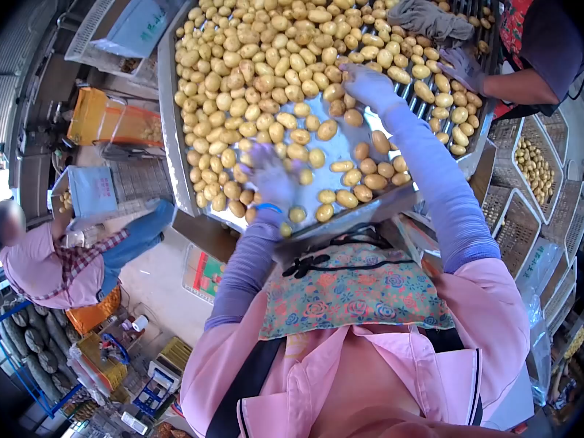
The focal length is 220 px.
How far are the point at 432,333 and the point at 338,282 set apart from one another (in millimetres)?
136

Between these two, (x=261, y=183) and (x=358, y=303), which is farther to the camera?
(x=261, y=183)

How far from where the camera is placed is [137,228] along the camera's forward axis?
1136mm

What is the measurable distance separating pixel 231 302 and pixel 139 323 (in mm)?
2299

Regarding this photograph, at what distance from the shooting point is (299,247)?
0.546m

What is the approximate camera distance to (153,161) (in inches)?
52.21

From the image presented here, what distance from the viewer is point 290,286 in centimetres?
30.5

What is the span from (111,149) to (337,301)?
114.6 centimetres

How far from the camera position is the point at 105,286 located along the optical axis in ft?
2.592

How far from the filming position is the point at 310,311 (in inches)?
9.56

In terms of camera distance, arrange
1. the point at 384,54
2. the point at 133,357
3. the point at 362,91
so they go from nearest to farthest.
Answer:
1. the point at 362,91
2. the point at 384,54
3. the point at 133,357

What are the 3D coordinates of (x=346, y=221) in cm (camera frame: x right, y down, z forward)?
(12.7, 0.5, 51.2)

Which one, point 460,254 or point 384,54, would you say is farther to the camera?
point 384,54

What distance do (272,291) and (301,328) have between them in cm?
10.4

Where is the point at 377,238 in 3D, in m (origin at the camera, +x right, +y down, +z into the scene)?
(0.187, 0.042, 0.464)

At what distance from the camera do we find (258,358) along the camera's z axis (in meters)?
0.206

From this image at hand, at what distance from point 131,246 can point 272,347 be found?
50.71 inches

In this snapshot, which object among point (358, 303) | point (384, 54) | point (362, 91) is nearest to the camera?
point (358, 303)

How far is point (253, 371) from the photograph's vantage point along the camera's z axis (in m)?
0.193

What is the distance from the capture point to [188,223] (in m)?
0.842

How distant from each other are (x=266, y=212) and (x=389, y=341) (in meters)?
0.354

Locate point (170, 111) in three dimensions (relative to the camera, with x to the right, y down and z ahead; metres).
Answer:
(-0.342, -0.303, 0.510)
